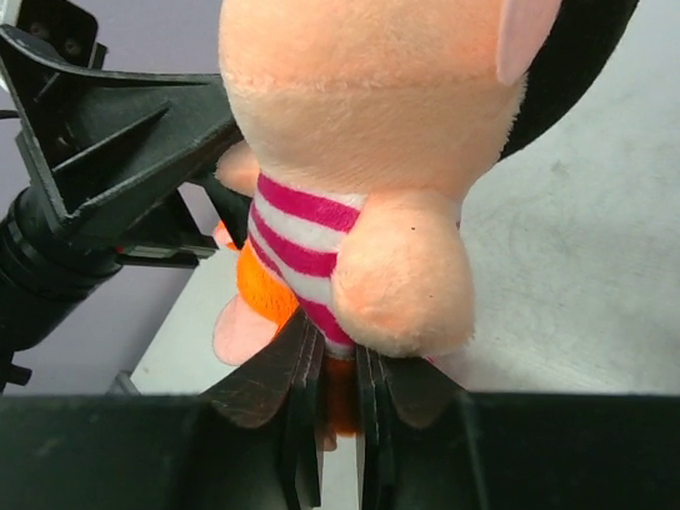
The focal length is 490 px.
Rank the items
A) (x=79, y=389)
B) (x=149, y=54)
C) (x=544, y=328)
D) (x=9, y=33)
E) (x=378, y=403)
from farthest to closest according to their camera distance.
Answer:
(x=79, y=389) → (x=149, y=54) → (x=544, y=328) → (x=9, y=33) → (x=378, y=403)

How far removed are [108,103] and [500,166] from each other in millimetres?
395

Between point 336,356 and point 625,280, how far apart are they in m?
0.335

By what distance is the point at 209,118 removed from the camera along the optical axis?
6.56 inches

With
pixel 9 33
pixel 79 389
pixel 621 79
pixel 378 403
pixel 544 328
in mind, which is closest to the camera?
pixel 378 403

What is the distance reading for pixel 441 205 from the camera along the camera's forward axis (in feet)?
0.344

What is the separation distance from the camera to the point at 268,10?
0.088m

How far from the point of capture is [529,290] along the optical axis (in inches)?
16.22

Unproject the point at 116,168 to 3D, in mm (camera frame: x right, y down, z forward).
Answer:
(-83, -32, 181)

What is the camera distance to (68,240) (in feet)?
0.577

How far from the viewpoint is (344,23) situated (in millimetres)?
85

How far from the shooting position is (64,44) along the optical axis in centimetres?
25.0

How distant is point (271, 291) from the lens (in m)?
0.146

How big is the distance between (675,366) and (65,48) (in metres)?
0.413

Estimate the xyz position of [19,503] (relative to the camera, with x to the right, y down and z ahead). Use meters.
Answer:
(-0.019, 0.015, 0.029)

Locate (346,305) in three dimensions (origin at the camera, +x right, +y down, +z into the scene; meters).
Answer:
(0.001, 0.010, 0.096)

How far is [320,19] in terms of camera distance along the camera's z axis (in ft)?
0.280

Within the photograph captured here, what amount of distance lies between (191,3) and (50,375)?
56.3 centimetres

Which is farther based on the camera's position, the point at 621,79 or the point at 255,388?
the point at 621,79

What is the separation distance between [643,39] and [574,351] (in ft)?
1.013

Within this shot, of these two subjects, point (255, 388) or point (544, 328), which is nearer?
point (255, 388)

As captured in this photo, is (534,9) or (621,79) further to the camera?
(621,79)

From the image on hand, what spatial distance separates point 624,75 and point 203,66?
0.551 metres
